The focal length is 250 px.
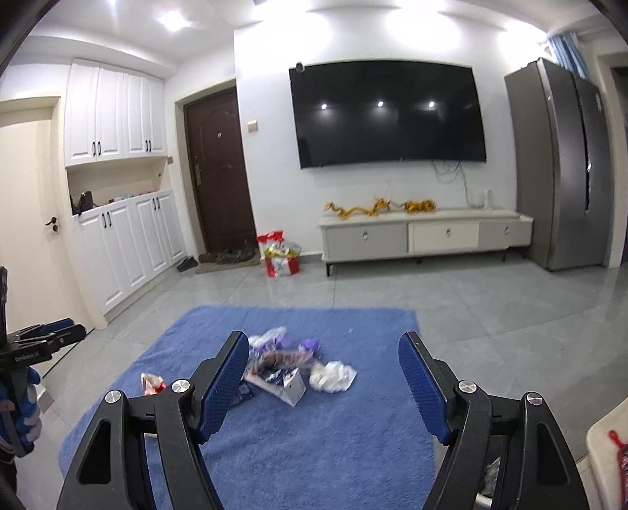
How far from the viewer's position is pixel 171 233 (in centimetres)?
256.1

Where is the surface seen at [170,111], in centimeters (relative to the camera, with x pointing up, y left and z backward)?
(170.2, 169.6, -226.7)

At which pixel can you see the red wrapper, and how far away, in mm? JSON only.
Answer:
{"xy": [152, 383], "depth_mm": 339}

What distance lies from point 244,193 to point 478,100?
2.53 meters

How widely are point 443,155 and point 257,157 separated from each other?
1.51 m

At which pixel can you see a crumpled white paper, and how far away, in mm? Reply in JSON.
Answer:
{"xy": [332, 375], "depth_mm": 342}

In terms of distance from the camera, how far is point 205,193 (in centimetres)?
279.3

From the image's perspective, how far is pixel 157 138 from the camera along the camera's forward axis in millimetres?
2220

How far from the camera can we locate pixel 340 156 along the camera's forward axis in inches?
71.96

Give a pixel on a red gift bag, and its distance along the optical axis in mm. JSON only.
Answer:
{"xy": [279, 256], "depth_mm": 1988}

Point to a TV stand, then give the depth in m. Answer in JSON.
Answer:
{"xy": [425, 235], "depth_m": 1.714}

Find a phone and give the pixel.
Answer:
(627, 456)

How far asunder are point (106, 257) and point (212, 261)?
123.6 cm

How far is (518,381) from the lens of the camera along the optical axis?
647mm

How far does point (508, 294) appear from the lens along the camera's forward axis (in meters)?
1.23

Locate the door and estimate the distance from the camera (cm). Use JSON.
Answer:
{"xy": [220, 174], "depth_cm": 269.2}

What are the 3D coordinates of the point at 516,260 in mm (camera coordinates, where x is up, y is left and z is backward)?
(-23, -1717, -1645)

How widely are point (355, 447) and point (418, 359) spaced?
24.2 cm

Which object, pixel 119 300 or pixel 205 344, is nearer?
pixel 205 344

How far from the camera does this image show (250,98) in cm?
181.1

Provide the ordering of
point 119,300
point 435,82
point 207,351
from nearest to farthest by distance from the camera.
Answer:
point 207,351 < point 435,82 < point 119,300

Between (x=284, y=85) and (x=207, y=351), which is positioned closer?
(x=207, y=351)

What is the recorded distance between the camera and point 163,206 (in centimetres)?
242.0
